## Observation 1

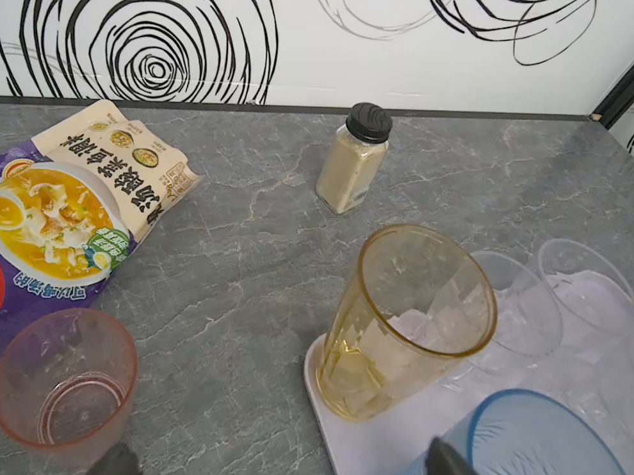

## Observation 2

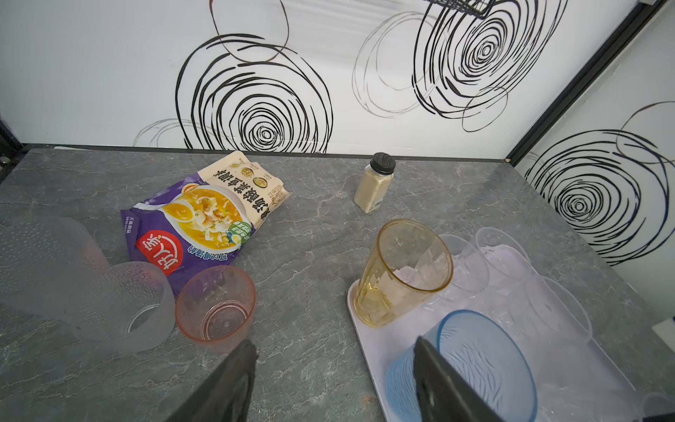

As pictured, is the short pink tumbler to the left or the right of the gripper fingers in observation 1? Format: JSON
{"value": "left"}
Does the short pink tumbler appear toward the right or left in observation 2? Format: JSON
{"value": "left"}
